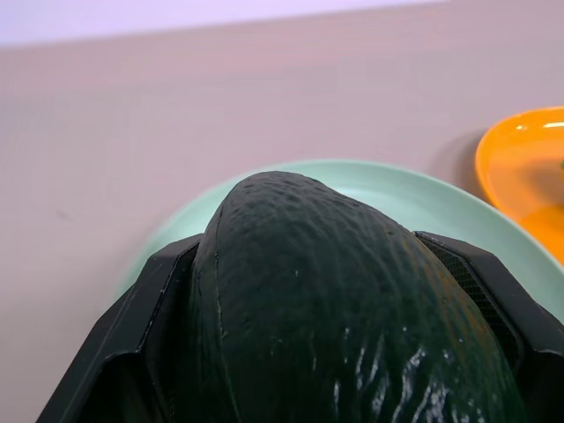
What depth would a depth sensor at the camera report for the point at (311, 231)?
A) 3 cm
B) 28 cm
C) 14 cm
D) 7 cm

D

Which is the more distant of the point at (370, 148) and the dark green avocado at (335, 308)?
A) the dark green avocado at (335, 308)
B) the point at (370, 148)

B

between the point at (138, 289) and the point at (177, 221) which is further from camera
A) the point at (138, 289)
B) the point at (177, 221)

B

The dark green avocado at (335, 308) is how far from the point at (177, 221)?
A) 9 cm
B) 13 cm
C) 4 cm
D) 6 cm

B

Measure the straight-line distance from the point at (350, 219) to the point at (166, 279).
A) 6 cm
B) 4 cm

B

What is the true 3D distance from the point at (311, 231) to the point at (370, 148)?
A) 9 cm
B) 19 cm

B

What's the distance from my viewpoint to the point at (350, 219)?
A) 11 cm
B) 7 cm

B

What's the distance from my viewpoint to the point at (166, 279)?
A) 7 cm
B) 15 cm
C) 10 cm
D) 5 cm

A

